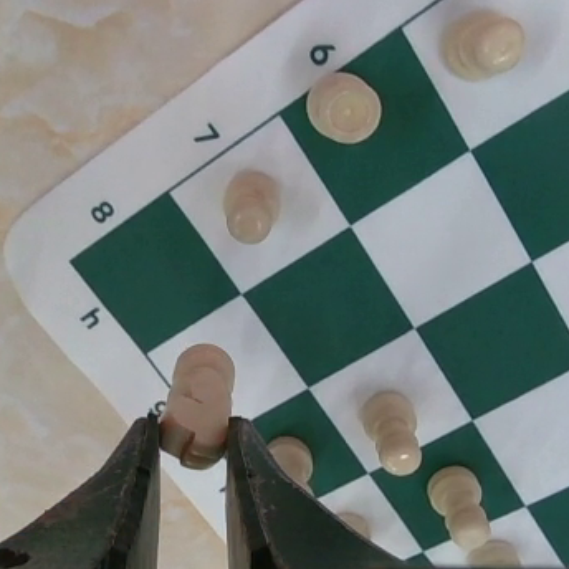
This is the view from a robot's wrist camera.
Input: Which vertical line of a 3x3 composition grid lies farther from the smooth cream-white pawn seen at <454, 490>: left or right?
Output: left
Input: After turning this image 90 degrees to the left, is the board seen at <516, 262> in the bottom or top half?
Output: top
